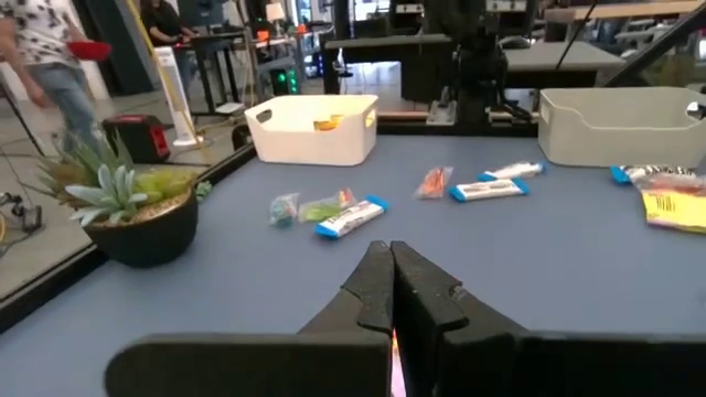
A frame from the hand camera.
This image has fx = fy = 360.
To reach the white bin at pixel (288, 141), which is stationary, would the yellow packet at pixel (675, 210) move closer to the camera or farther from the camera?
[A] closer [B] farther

[B]

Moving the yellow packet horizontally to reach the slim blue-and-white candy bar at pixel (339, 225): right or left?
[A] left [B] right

[A]

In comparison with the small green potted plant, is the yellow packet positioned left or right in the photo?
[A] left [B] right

[B]

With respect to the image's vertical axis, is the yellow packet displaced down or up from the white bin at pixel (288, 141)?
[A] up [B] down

[B]

